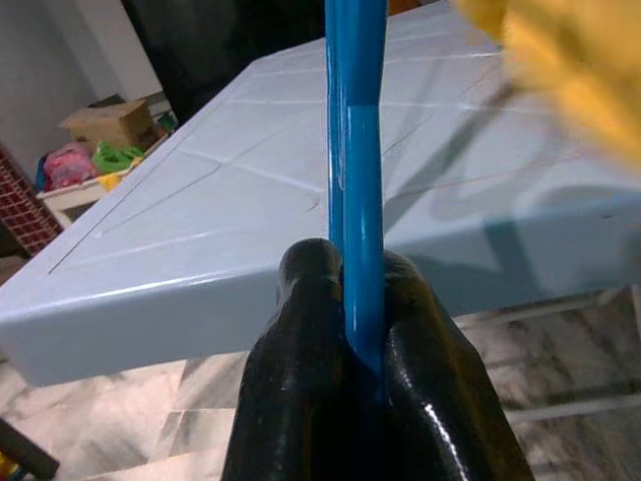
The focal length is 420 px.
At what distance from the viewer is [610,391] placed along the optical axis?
823mm

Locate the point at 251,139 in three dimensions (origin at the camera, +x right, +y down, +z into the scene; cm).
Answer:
(-5.8, -8.5, 34.8)

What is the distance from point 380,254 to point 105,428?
1.32 metres

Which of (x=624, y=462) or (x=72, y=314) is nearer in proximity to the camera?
(x=72, y=314)

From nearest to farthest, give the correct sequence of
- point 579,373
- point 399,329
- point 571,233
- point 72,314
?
point 399,329 < point 571,233 < point 72,314 < point 579,373

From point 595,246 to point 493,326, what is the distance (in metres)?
0.96

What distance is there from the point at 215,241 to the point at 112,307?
0.182 feet

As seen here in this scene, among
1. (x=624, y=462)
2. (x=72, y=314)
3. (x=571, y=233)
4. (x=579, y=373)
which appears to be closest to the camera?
(x=571, y=233)

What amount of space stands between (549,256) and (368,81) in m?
0.12

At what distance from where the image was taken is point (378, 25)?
2.55 inches

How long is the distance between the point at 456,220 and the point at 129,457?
3.792ft

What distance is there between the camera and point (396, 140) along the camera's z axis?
243mm

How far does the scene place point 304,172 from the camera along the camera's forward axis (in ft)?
0.80

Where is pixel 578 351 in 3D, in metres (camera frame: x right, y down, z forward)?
(0.571, 0.246, 0.902)

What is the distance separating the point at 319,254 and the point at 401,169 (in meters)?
0.13

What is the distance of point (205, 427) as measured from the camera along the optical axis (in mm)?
1027

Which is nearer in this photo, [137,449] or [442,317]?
[442,317]

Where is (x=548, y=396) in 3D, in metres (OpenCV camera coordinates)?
(0.472, 0.324, 0.847)

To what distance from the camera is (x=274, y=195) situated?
0.23 metres

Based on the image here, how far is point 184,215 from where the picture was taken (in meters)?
0.25

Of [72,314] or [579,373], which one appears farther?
[579,373]

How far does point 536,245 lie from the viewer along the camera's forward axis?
5.99 inches

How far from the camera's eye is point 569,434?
789 mm
